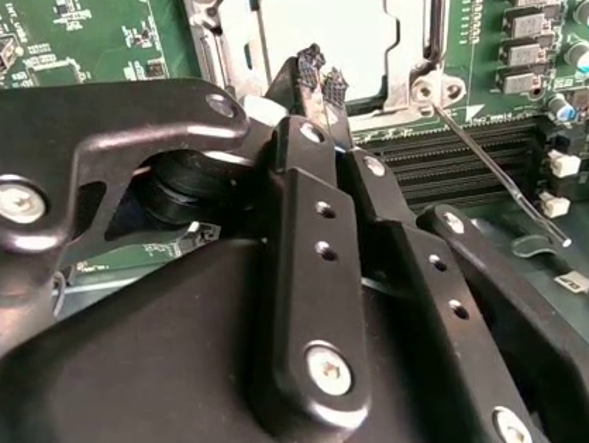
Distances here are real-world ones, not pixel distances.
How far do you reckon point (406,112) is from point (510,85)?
3.5 cm

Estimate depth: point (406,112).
20.1 cm

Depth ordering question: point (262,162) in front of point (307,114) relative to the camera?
yes

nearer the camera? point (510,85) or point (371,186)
point (371,186)

